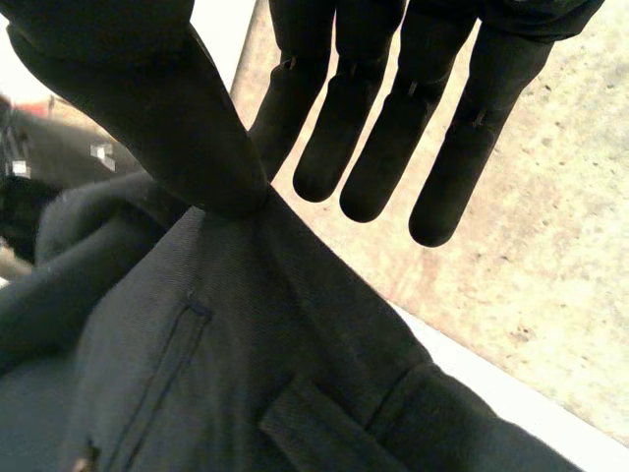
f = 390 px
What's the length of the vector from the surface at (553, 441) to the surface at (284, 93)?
about 56.6 centimeters
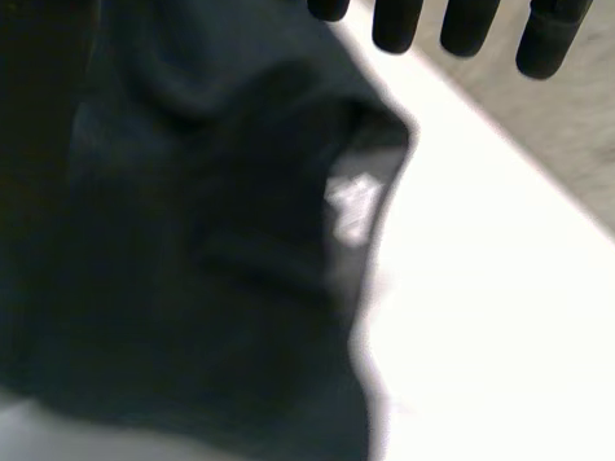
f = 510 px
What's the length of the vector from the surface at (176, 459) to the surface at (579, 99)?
about 61.5 centimeters
